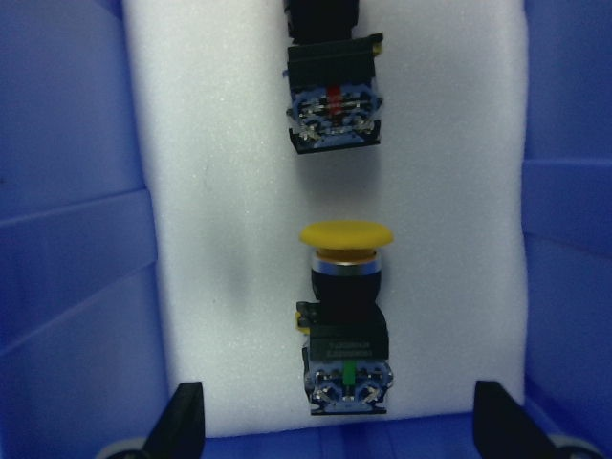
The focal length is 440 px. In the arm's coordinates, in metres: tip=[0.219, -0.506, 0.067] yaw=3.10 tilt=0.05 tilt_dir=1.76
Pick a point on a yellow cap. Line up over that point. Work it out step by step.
Yellow cap: at (335, 234)
Where the gripper would land: (340, 378)
Offset right in the image ~ 0.000 m
Offset up in the image ~ 0.052 m
Image right, in the arm's axes = (cos(yaw), sin(yaw)) = (cos(3.10), sin(3.10)) = (-0.999, 0.042)
Image up, in the arm's axes = (-sin(yaw), cos(yaw)) = (-0.042, -0.999)
Move = offset right * image right + offset up * image up = 0.000 * (-0.999, 0.042) + 0.052 * (-0.042, -0.999) = (-0.002, -0.052) m
New position = tip + move = (0.219, -0.506) + (-0.002, -0.052) = (0.217, -0.558) m
Length of the move = sqrt((-0.002)**2 + (-0.052)**2) = 0.052 m
Lined up before the move (within 0.02 m)? 0.052 >= 0.02, so no
